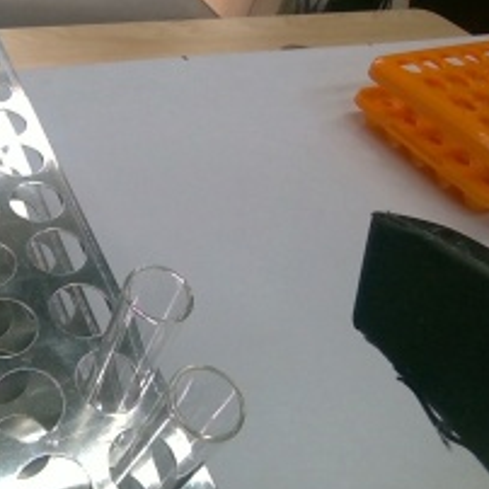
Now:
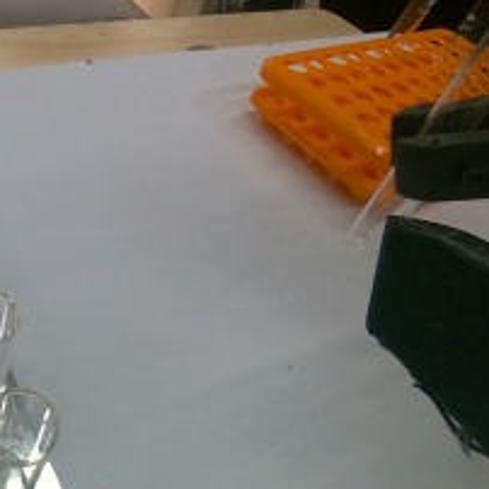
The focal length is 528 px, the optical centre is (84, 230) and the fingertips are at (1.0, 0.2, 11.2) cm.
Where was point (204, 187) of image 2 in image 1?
[308, 188]
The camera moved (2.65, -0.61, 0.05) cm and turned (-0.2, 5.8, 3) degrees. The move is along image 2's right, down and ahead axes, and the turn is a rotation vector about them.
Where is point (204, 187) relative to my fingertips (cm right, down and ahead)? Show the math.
Match in image 1: (308, 188)
Lens distortion: small
Corrected for the turn = (308, 188) rotated by (0.2, -5.8, -3) degrees = (245, 178)
Shift in x = 245 - 204 = 41 px
Pixels from centre = 245 - 84 = 161 px
Depth = (focal length * move right - pixels from centre * move ahead) / shift = (528 * 2.65 - 161 * 0.05) / 41 = (1399.2 - 8.05) / 41 = 1391.15 / 41 = 33.9 cm
Right of the camera = (x - centre x) * depth / focal length = (204 - 84) * 33.9 / 528 = 7.7 cm
Down from the camera = (y - centre y) * depth / focal length = (187 - 230) * 33.9 / 528 = -2.8 cm
From the fingertips = (right, down, depth) - fingertips = (7.7, -2.8, 33.9) - (1.0, 0.2, 11.2) = (6.7, -3.0, 22.7) cm
Would closing now pinch that exact spot? no
